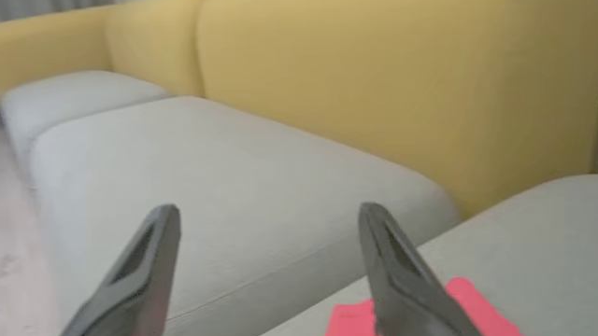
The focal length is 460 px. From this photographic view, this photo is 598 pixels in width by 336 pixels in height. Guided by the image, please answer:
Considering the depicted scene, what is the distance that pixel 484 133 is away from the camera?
731mm

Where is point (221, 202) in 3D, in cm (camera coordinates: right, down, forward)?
(-11.4, 5.0, 66.7)

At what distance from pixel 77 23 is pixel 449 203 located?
2.30m

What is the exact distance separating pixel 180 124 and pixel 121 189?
1.225ft

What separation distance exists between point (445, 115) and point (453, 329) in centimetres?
73.4

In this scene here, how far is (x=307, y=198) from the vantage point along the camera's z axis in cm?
66.4

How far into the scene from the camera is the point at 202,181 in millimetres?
735

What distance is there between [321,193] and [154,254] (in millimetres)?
592

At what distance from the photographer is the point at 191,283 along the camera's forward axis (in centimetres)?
52.0

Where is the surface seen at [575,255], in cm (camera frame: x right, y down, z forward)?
(26.2, 8.4, 44.7)

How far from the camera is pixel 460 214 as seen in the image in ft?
2.46

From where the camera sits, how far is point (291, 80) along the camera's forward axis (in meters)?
1.11

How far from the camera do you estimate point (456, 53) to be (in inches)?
28.49

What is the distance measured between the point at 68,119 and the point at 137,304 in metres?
1.50

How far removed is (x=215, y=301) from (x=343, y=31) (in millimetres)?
613

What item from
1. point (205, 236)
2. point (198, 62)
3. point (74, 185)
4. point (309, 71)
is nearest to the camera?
point (205, 236)

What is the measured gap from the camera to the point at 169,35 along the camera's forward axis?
5.436 feet

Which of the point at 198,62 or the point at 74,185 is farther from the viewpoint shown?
the point at 198,62

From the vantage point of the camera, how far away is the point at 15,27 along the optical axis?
228.1 centimetres

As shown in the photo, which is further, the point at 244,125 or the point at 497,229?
the point at 244,125

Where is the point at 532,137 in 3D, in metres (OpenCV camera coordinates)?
(0.360, -0.047, 0.732)

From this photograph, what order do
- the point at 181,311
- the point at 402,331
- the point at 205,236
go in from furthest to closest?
1. the point at 205,236
2. the point at 181,311
3. the point at 402,331
